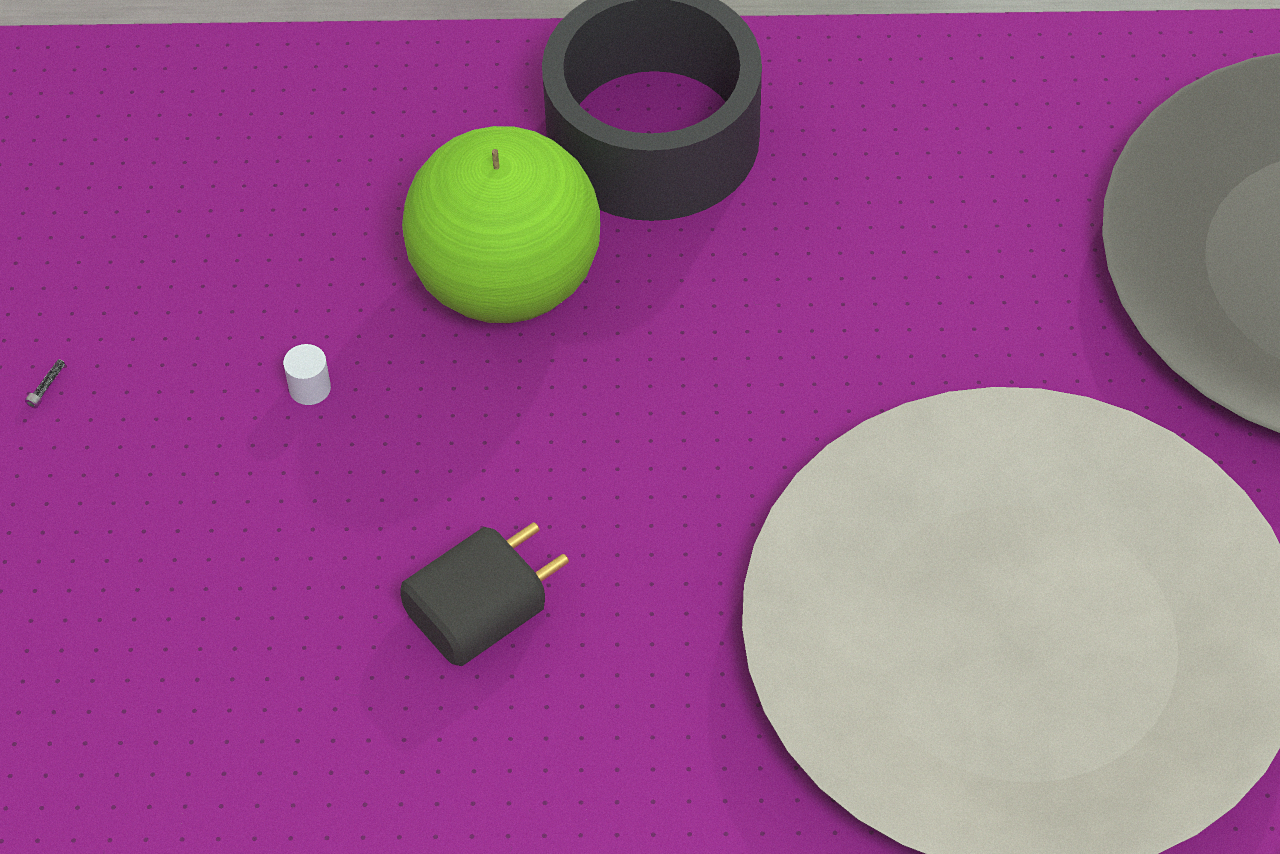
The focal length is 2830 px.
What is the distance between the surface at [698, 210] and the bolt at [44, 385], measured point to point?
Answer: ~28.9 cm
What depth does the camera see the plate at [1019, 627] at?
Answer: The depth is 110.7 cm.
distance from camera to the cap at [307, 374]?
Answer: It's about 116.1 cm away.
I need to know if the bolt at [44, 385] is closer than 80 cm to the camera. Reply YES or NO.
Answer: NO.
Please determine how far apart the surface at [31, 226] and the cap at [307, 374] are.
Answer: 16.0 cm or so.
